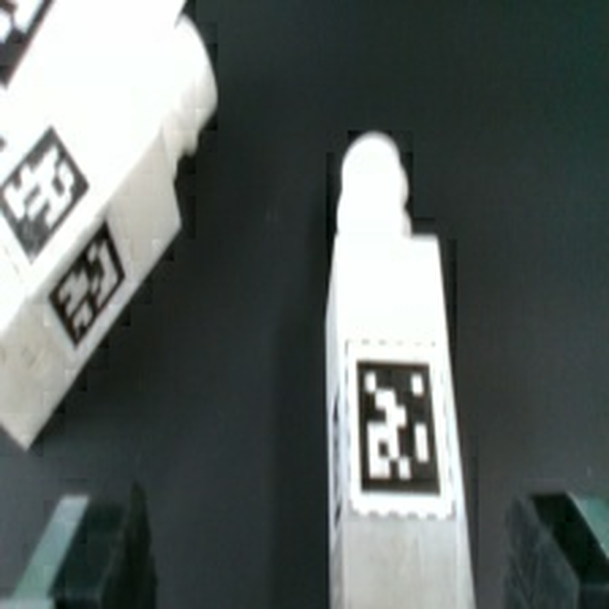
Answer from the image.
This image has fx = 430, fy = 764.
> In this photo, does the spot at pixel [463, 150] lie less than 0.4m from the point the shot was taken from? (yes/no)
Yes
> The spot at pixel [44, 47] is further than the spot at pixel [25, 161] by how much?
0.050m
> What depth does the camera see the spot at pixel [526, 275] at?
0.156m
